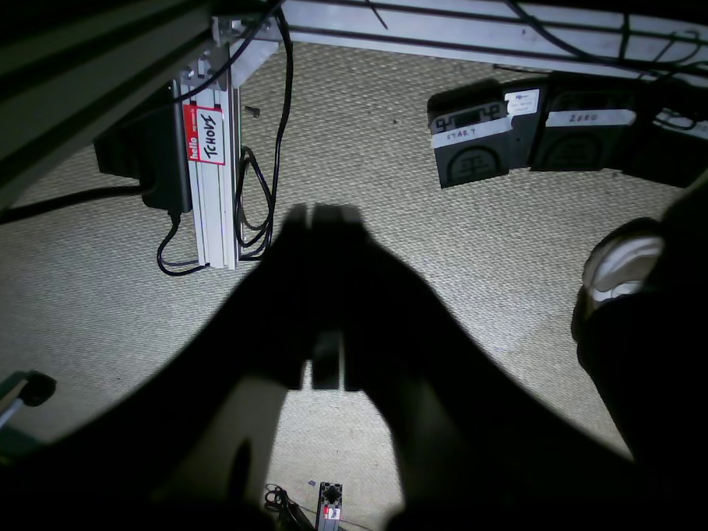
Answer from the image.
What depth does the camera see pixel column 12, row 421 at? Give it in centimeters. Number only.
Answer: 111.2
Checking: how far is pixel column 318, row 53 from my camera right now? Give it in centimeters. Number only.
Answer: 52.3
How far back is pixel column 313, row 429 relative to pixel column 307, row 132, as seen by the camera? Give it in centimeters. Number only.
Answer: 45.6
